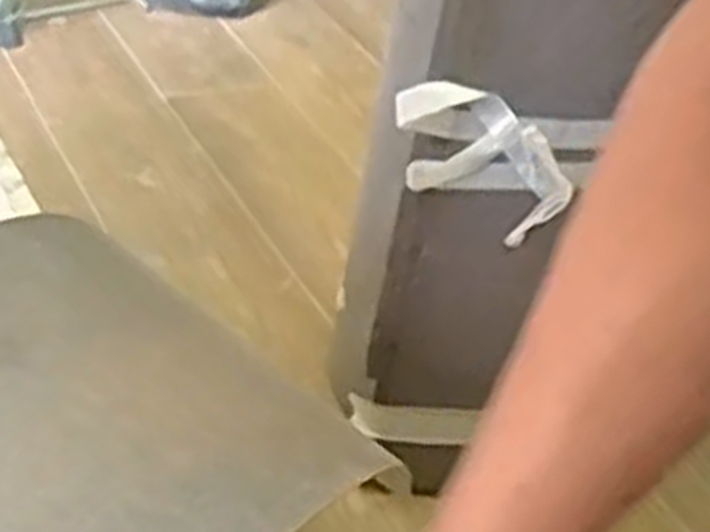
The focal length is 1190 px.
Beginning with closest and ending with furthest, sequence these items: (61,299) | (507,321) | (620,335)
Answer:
1. (620,335)
2. (61,299)
3. (507,321)

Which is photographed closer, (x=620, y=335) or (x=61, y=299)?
(x=620, y=335)

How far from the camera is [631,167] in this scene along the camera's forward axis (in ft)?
1.23

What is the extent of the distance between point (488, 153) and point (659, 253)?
62.5 centimetres

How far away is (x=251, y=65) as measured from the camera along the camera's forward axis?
6.425 ft

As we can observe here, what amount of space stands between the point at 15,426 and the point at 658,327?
0.37 m

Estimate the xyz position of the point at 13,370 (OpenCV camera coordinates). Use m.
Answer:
(-0.192, 0.058, 0.648)

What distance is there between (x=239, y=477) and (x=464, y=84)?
0.45 metres

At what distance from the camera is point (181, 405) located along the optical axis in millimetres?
688

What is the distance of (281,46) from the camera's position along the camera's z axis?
78.98 inches

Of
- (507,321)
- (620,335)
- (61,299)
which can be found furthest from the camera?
(507,321)

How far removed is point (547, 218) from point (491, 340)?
122mm

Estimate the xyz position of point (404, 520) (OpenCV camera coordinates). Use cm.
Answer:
(4.4, 23.2, 108.0)

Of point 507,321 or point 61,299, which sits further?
point 507,321

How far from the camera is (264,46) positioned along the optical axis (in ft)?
6.56

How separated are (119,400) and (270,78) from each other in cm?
133.7

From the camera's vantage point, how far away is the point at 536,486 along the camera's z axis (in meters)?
0.38

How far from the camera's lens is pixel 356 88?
6.054 feet

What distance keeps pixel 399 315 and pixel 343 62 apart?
2.945 feet

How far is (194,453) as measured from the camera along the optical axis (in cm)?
64.6

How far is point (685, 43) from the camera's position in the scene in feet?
1.22

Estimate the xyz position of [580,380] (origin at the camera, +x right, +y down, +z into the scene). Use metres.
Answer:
(0.069, 0.036, 0.379)
